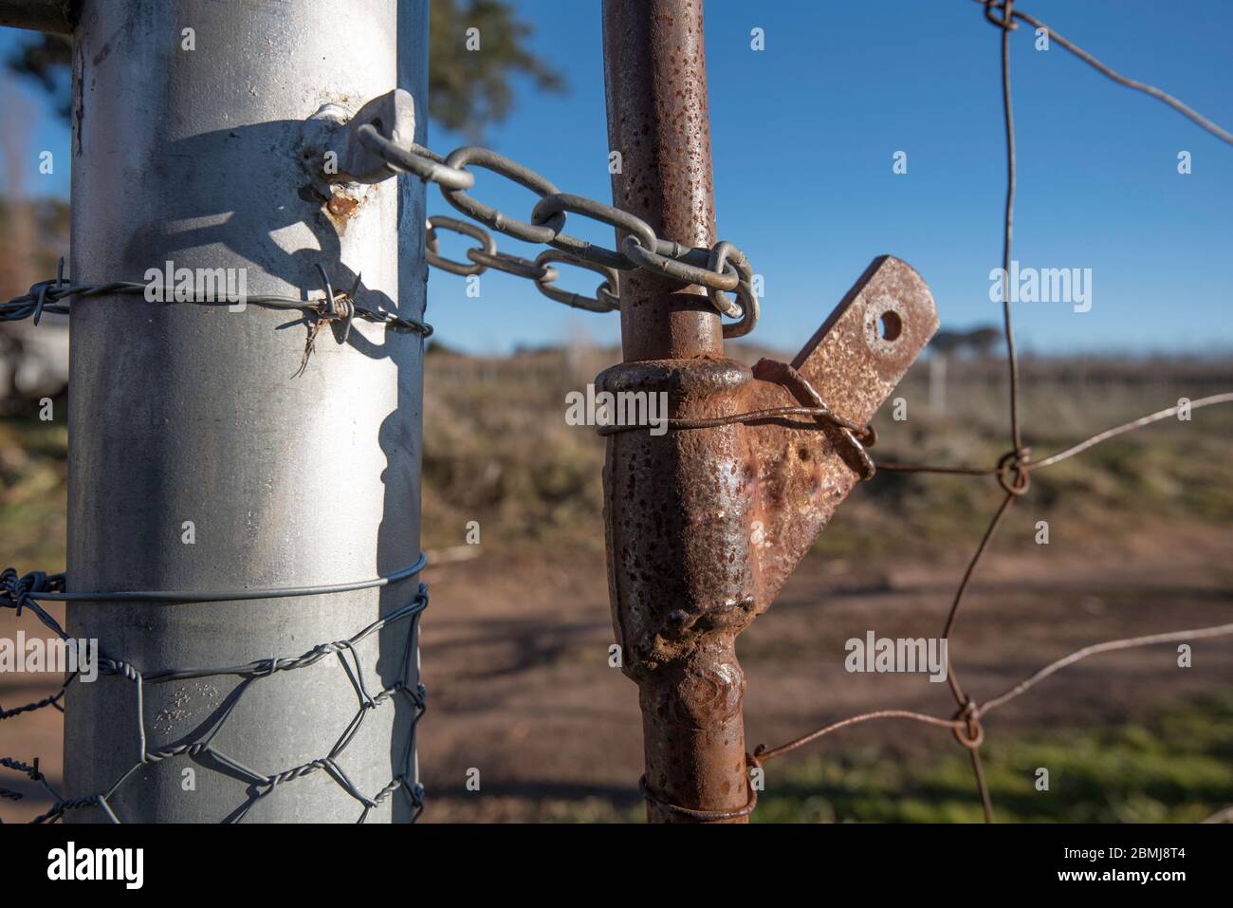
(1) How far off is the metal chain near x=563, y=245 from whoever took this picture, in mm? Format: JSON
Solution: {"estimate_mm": 286}
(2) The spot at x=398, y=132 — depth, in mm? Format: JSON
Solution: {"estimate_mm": 259}
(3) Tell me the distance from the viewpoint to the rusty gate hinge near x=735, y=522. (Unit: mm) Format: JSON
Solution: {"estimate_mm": 300}
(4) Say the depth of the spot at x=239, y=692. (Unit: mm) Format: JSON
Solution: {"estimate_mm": 269}
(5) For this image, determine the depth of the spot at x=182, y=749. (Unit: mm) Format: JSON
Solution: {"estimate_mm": 268}
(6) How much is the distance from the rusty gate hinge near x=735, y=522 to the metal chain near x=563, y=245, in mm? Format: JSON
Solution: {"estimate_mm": 98}
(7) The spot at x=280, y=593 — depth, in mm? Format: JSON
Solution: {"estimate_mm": 271}
